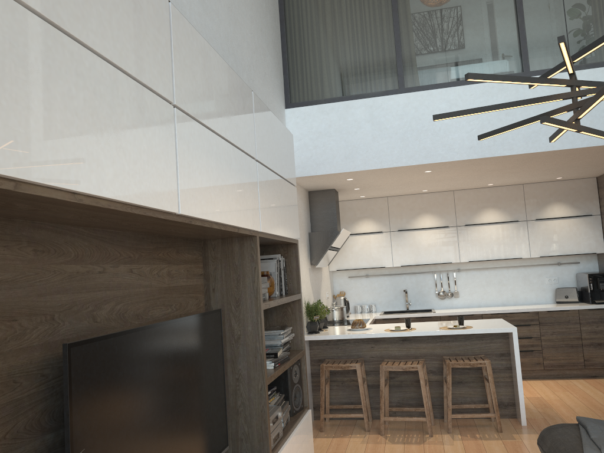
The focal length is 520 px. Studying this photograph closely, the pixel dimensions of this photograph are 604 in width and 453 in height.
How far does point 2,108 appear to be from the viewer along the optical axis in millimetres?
1049

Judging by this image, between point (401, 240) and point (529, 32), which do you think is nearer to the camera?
point (529, 32)

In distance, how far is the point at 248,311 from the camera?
9.06ft

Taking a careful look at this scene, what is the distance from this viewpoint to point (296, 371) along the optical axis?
3554 millimetres

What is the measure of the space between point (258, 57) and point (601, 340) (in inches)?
200

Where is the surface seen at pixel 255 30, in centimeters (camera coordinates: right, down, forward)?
(-39, -164, 438)

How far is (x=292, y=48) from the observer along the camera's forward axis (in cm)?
532

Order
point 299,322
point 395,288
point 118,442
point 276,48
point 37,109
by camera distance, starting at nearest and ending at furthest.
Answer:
point 37,109 → point 118,442 → point 299,322 → point 276,48 → point 395,288

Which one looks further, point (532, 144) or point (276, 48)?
point (276, 48)

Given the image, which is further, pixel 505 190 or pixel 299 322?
pixel 505 190

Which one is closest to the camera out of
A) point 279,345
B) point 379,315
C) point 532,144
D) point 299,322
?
point 279,345

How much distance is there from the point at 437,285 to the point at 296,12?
3.97 metres

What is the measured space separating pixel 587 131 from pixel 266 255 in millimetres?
2076

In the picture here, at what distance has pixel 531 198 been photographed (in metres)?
6.66

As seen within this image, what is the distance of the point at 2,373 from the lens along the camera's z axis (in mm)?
1419

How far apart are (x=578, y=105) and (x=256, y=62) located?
275 centimetres

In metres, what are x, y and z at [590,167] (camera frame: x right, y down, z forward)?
(3.17, -0.65, 5.74)

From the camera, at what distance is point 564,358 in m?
6.20

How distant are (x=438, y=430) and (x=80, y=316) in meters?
3.76

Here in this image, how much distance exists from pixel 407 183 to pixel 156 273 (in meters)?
4.19

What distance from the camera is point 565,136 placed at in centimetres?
468

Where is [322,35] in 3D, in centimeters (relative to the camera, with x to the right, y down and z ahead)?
(20, -193, 526)

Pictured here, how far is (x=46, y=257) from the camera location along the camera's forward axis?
163 centimetres
